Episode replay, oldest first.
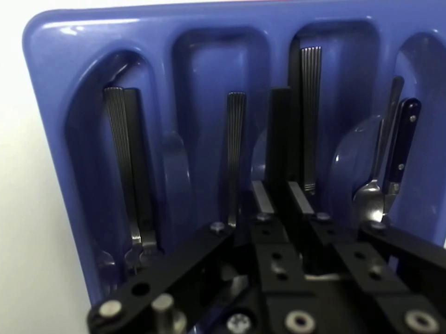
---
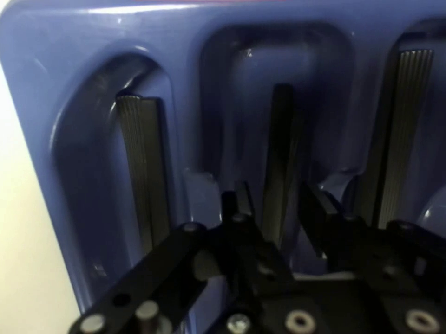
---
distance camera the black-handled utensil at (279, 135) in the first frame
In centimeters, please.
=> approx. 15.7 cm
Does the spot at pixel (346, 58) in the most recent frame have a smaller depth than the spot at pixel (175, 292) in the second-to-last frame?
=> no
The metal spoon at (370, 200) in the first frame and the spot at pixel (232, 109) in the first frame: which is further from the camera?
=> the metal spoon at (370, 200) in the first frame
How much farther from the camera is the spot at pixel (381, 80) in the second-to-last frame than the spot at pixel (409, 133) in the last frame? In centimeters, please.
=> 3.8 cm
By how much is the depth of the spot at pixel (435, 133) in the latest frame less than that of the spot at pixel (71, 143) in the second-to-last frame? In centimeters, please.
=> 2.6 cm
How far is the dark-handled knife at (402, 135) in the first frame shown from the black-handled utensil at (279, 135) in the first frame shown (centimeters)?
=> approx. 16.0 cm
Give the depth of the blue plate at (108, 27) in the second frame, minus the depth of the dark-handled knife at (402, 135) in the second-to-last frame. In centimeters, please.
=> -14.3 cm
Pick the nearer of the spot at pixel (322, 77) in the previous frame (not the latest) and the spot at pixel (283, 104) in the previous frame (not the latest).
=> the spot at pixel (283, 104) in the previous frame (not the latest)
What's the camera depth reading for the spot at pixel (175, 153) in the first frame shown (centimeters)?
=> approx. 23.6 cm
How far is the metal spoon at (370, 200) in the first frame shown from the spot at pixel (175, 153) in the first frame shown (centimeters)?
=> approx. 17.4 cm
